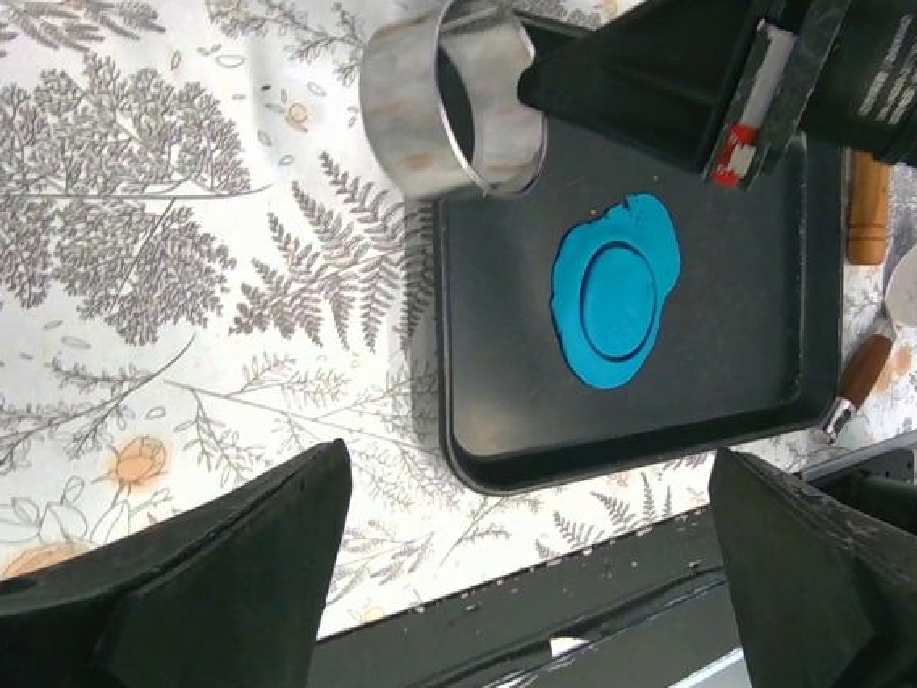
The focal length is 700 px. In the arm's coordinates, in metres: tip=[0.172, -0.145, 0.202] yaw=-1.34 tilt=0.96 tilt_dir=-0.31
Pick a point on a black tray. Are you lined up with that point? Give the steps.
Black tray: at (735, 385)
Where the gripper would land if it went straight down: (271, 386)
Offset right in the picture ≈ 0.322 m
Offset up in the picture ≈ -0.017 m
Picture right, in the arm's axes = (cos(yaw), sin(yaw)) = (cos(-1.34), sin(-1.34)) = (0.229, -0.973)
Picture up, in the arm's axes = (-sin(yaw), cos(yaw)) = (0.973, 0.229)
Move = offset right × picture right + offset up × picture up = 0.322 × (0.229, -0.973) + (-0.017) × (0.973, 0.229) = (0.057, -0.317) m
Target = tip + move = (0.172, -0.145) + (0.057, -0.317) = (0.229, -0.462) m
Length of the move = √(0.057² + (-0.317)²) = 0.322 m
Lined up (within 0.02 m)? 0.322 ≥ 0.02, so no
